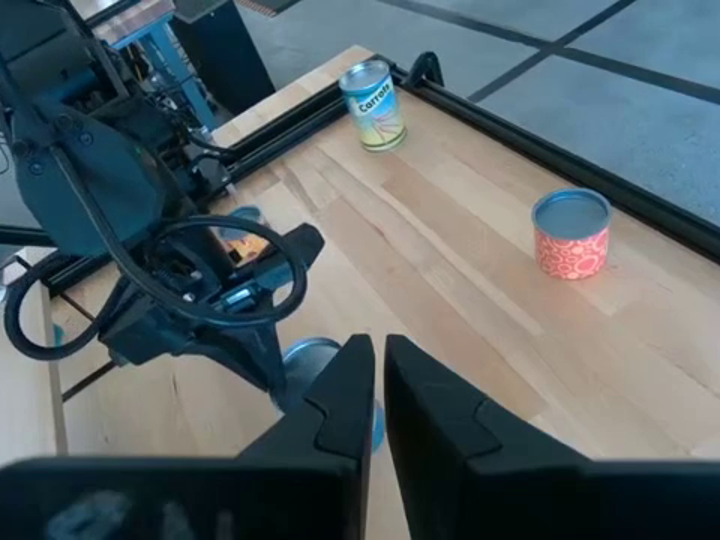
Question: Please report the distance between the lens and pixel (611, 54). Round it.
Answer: Maybe 2.10 m.

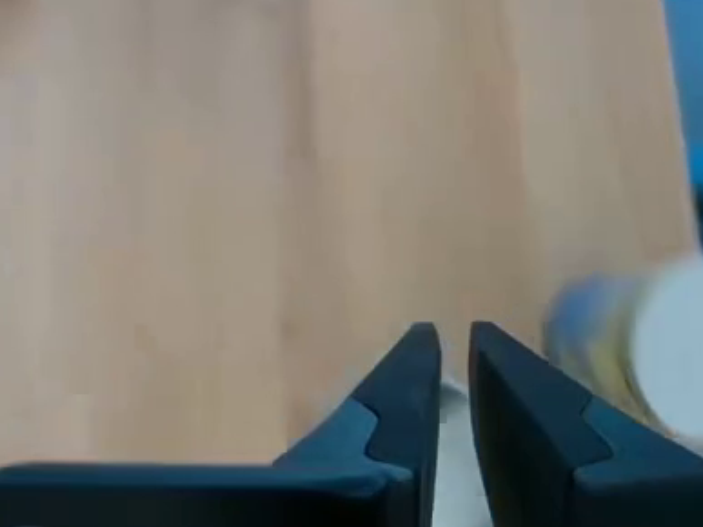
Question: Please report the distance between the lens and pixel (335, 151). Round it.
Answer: Maybe 0.30 m.

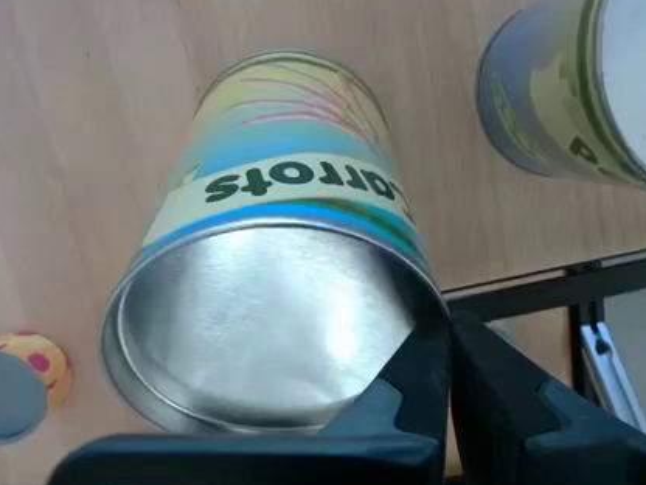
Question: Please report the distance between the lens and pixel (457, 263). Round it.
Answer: Maybe 0.20 m.

